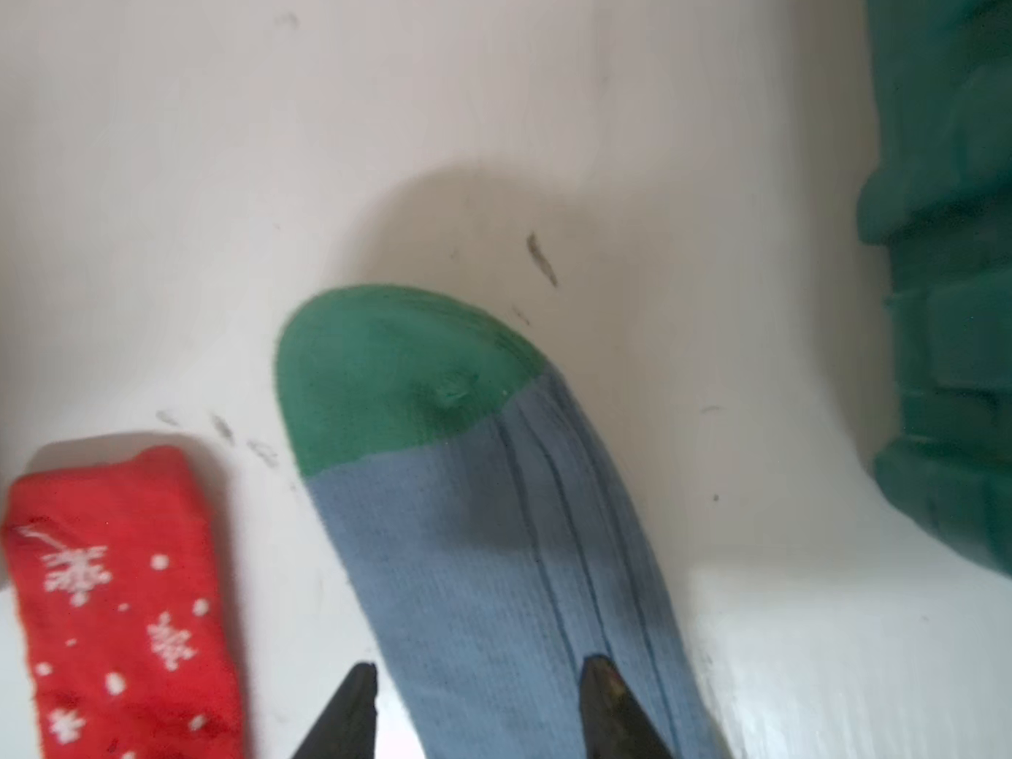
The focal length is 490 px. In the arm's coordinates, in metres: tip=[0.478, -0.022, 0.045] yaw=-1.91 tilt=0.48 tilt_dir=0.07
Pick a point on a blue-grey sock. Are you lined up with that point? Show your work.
Blue-grey sock: at (479, 529)
Spot straight below the gripper: (485, 639)
Gap right in the picture ~ -0.001 m
Gap up in the picture ~ 0.025 m
Picture right, in the arm's axes = (cos(yaw), sin(yaw)) = (cos(-1.91), sin(-1.91)) = (-0.333, -0.943)
Picture up, in the arm's axes = (-sin(yaw), cos(yaw)) = (0.943, -0.333)
Move = gap right * picture right + gap up * picture up = -0.001 * (-0.333, -0.943) + 0.025 * (0.943, -0.333) = (0.024, -0.007) m
Goal = tip + move = (0.478, -0.022) + (0.024, -0.007) = (0.502, -0.029) m
Length of the move = sqrt(0.024**2 + (-0.007)**2) = 0.025 m
Lined up (within 0.02 m)? 0.025 >= 0.02, so no
